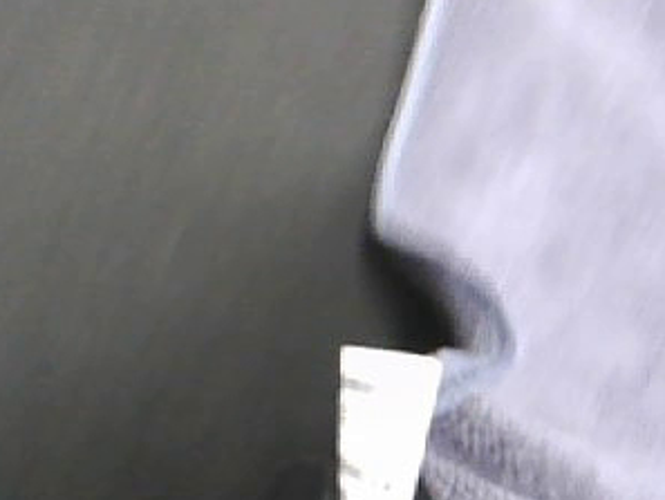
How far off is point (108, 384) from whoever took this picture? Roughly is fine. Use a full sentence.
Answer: Point (108, 384) has a depth from the camera of 213 mm.
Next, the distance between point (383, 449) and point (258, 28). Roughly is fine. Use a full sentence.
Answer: The actual distance between point (383, 449) and point (258, 28) is close to 172 mm.
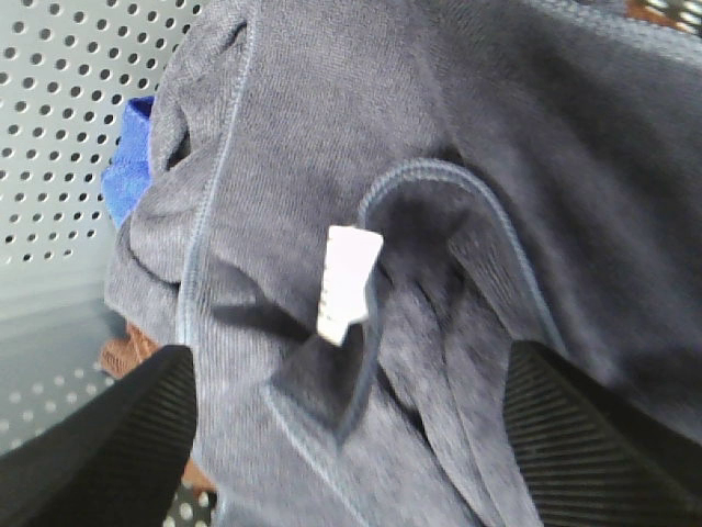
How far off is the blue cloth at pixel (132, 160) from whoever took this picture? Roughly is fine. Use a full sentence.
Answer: The blue cloth at pixel (132, 160) has a depth from the camera of 255 mm.
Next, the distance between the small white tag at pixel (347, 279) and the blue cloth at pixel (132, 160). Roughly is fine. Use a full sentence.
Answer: The actual distance between the small white tag at pixel (347, 279) and the blue cloth at pixel (132, 160) is close to 166 mm.
